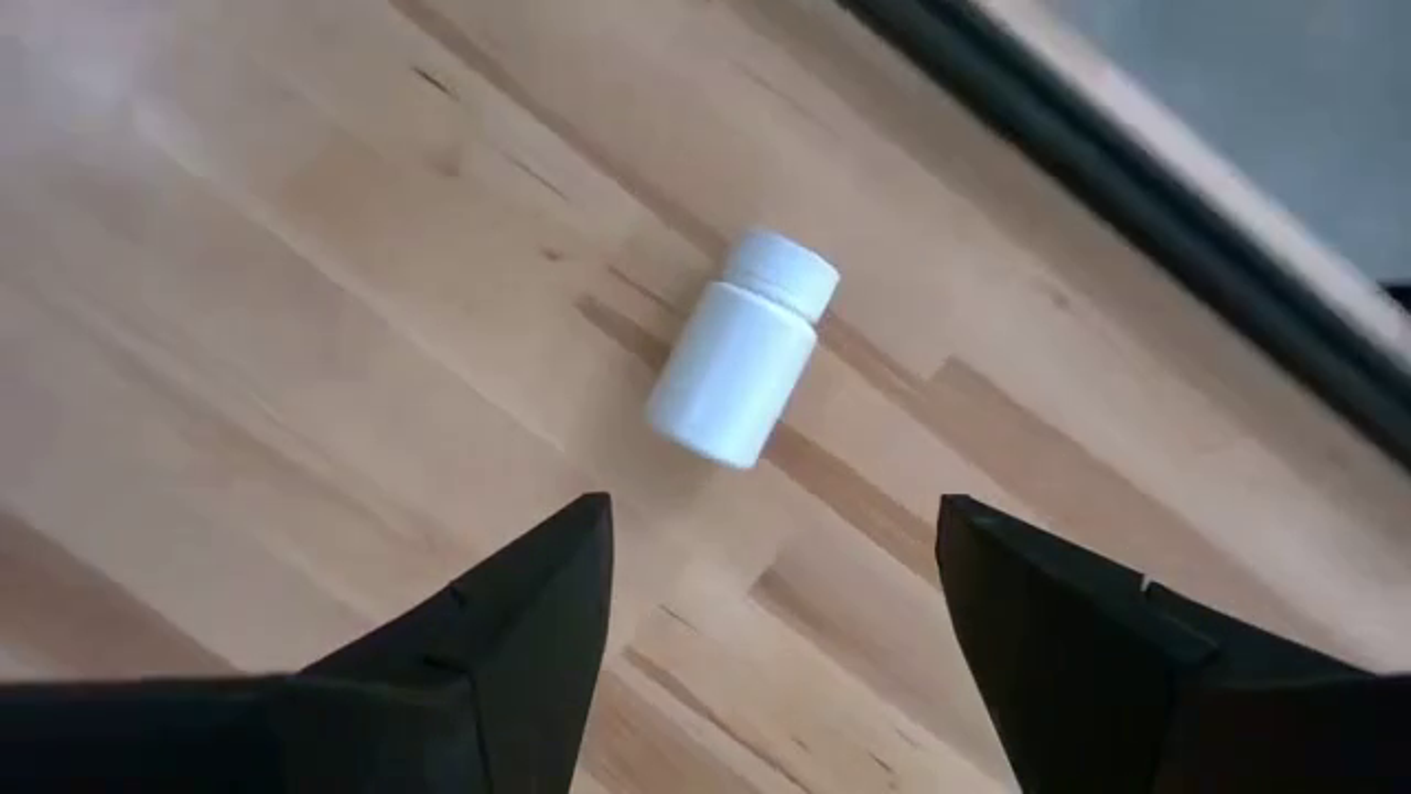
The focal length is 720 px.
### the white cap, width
Approximately 19 millimeters.

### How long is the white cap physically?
34 millimeters.

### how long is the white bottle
Probably 70 millimeters.

